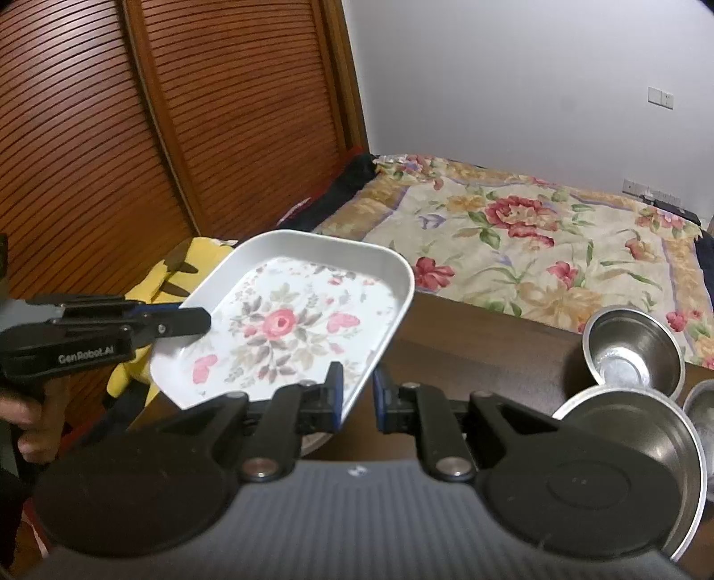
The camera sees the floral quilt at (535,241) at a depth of 89 cm.
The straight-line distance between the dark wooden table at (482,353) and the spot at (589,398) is 14 cm.
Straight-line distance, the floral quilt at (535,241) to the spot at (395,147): 160 cm.
